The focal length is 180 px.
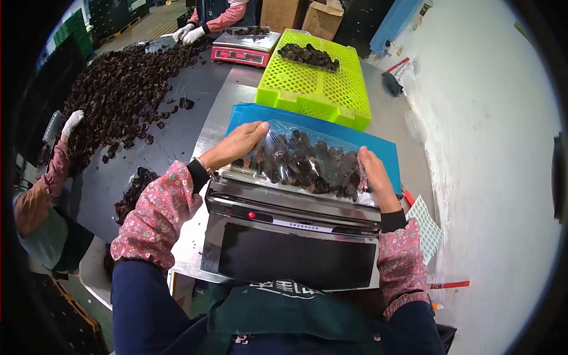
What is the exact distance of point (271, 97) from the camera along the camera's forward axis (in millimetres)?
501

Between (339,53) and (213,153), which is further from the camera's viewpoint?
(339,53)

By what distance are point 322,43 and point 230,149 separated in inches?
27.94

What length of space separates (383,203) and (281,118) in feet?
1.056

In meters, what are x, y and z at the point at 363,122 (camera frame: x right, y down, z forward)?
(0.236, -0.176, 0.532)

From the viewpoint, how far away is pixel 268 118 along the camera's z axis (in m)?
0.452

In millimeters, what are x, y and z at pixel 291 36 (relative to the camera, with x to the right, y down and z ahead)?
(8, -635, 636)

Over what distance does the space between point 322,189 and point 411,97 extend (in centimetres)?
103.8

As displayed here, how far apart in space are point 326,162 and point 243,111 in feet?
0.822

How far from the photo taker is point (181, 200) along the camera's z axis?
255 mm

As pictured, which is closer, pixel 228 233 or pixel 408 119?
pixel 228 233

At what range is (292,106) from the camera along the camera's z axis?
0.501m

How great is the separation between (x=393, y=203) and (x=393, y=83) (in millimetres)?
973

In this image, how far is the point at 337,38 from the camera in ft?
4.221

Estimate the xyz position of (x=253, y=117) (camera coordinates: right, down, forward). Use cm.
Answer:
(-9.1, -15.5, 44.4)

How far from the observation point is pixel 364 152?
366 millimetres

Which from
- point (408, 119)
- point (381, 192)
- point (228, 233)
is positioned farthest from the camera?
point (408, 119)

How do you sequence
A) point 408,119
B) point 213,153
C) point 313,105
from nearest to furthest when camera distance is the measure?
1. point 213,153
2. point 313,105
3. point 408,119

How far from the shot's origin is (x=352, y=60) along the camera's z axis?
2.117ft

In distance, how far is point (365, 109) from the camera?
531 millimetres

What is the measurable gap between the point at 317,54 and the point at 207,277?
810mm

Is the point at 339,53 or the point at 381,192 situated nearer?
the point at 381,192

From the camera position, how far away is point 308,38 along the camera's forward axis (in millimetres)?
653
